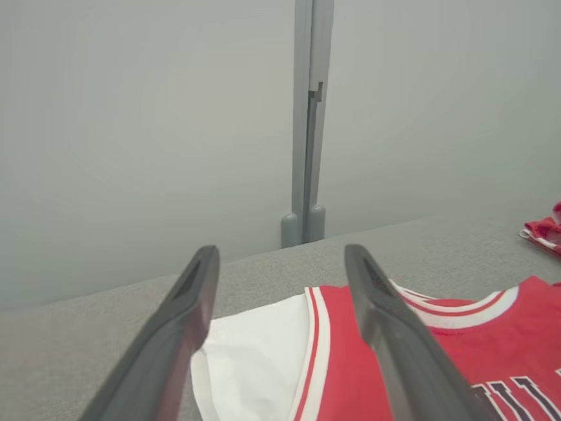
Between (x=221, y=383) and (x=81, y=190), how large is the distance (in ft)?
1.449

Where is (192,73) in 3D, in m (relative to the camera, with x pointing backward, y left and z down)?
(-0.490, 0.136, -0.210)

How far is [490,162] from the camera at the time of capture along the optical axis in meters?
0.840

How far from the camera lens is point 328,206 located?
0.749 m

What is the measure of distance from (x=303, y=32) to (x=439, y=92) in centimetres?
33.8

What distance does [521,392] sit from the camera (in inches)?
7.80

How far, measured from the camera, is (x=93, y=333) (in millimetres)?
301

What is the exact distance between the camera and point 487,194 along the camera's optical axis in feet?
2.995

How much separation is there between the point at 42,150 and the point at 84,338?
0.322 meters

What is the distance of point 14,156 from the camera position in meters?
0.463

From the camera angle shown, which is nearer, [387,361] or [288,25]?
[387,361]

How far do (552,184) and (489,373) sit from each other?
3.570 feet

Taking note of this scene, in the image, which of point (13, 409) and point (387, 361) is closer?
point (387, 361)

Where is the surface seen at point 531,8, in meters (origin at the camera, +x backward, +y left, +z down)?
(-0.628, -0.521, -0.420)

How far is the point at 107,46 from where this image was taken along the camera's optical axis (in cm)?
43.5

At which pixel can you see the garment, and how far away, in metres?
(513, 347), 0.240 metres

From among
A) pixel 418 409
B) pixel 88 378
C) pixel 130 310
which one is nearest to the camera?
pixel 418 409

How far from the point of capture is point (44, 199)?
511mm
